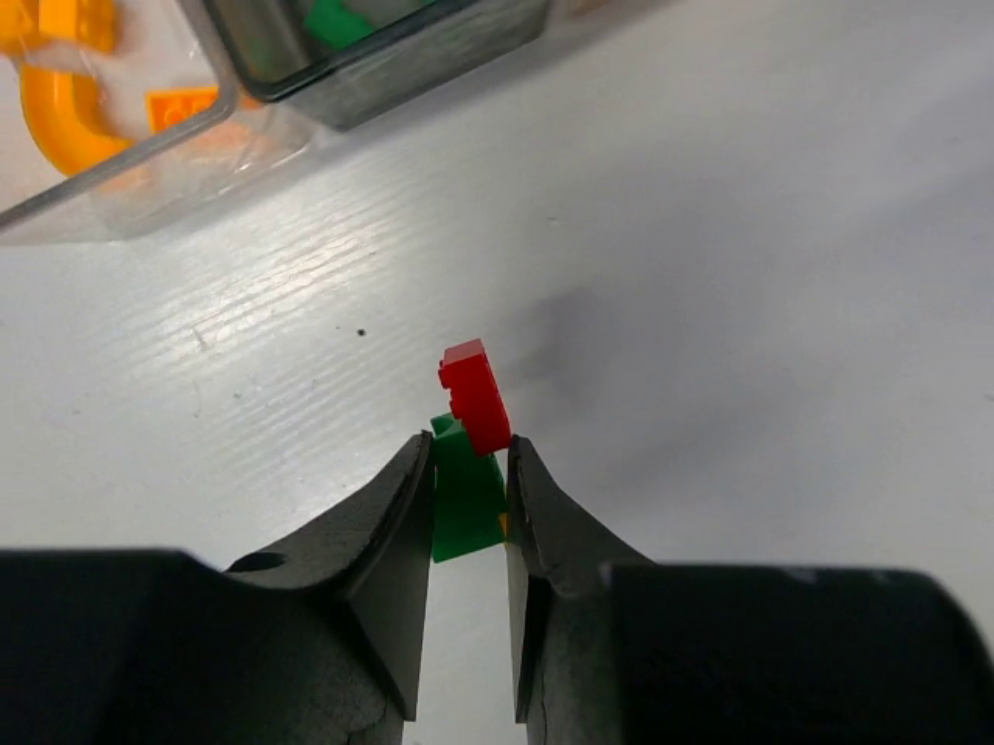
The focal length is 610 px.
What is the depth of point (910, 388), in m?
0.211
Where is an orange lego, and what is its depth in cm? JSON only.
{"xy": [78, 30], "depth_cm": 16.8}
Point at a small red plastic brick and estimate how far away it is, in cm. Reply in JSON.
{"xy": [463, 368], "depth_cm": 14.0}
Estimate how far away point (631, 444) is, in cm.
21.3
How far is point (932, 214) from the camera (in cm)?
19.9
